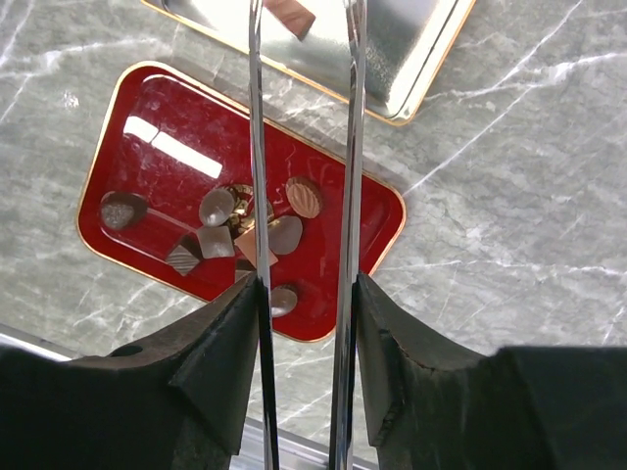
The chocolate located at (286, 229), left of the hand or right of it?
Left

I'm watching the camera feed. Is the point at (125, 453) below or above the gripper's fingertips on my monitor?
Below

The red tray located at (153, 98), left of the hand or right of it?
Left

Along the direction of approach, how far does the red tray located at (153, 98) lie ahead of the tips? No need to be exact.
18 centimetres

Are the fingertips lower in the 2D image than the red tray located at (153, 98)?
Yes

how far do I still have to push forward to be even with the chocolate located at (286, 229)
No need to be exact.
12 centimetres

